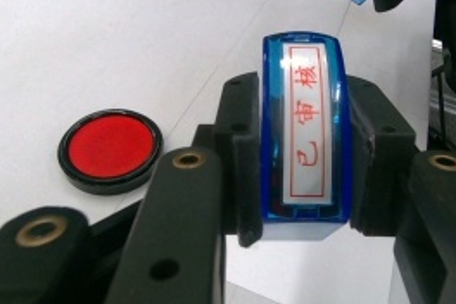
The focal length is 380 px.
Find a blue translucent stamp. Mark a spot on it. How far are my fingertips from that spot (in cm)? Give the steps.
Where the fingertips would meet: at (287, 125), depth ≈ 10.8 cm
Blue translucent stamp: at (304, 116), depth ≈ 10.0 cm
Ahead = object depth - fingertip depth = 10.0 - 10.8 = -0.8 cm
Right of the fingertips ≈ 0.4 cm
Down from the fingertips ≈ -0.2 cm
Straight-line distance = √(ahead² + right² + down²) = √((-0.8)² + 0.4² + (-0.2)²) = 0.9 cm
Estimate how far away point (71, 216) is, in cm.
6.4
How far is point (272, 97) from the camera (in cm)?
10.2
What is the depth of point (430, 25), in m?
0.457
